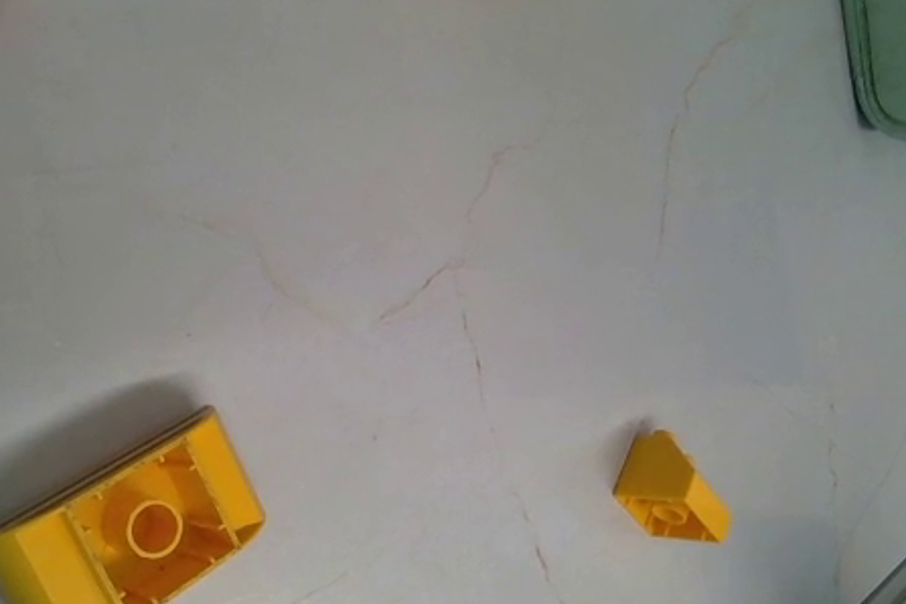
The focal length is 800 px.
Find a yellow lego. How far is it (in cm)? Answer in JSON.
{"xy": [112, 546], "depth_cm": 17.8}
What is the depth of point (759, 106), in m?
0.413
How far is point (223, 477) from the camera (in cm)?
19.4
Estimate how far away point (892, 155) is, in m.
0.518
